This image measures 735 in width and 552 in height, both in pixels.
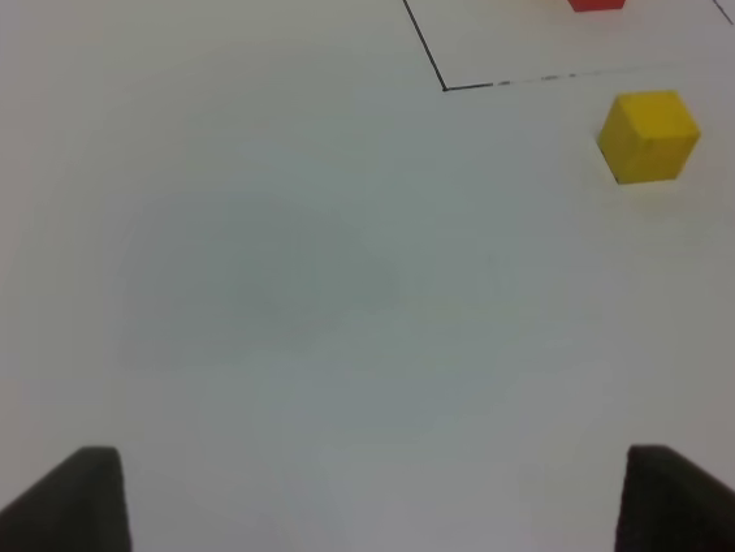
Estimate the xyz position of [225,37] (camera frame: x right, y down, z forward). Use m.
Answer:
(-0.099, -0.167, 0.553)

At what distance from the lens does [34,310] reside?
1.359 ft

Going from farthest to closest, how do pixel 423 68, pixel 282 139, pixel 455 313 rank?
1. pixel 423 68
2. pixel 282 139
3. pixel 455 313

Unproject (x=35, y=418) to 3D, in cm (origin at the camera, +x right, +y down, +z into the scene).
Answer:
(-15.9, 6.8, 37.9)

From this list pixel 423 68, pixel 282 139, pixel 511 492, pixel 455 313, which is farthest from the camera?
pixel 423 68

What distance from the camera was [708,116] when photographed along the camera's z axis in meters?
0.53

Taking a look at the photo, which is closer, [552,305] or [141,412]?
[141,412]

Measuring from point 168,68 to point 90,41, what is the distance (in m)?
0.06

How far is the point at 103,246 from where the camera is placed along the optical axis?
44.1 centimetres

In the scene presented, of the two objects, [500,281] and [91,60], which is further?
[91,60]

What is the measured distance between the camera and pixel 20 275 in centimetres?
42.7

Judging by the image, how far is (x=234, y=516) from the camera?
1.171 ft

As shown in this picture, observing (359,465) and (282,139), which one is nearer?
(359,465)

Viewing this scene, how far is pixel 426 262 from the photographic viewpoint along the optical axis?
44.7 cm

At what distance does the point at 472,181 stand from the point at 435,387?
14.5cm

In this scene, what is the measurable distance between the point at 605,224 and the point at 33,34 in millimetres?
401

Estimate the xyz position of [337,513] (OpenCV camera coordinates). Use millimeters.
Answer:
(-14, 107, 360)

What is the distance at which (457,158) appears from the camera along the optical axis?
0.50 m

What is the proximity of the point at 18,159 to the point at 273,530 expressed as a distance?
277 millimetres

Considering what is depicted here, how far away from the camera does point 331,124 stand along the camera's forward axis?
1.667 ft

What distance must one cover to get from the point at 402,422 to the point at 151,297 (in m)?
0.15

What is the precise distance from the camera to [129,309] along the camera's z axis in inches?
16.46

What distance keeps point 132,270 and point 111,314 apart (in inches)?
1.17
